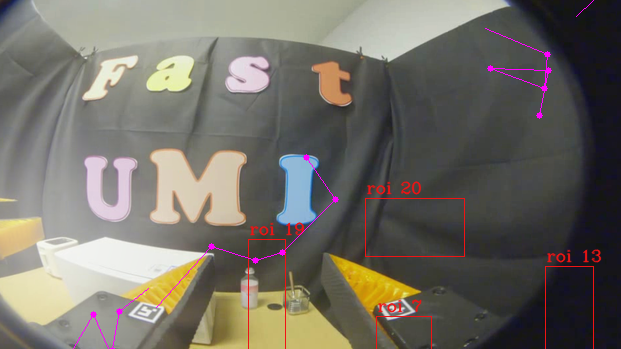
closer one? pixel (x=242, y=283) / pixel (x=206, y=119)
pixel (x=242, y=283)
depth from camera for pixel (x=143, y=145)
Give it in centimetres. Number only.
65.0
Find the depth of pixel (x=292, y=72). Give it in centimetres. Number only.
90.0
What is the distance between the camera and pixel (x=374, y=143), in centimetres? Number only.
93.9
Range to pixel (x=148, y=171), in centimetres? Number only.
64.9
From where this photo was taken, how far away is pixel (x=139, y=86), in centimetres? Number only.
66.0
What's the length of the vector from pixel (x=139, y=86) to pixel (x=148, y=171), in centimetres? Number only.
48.5
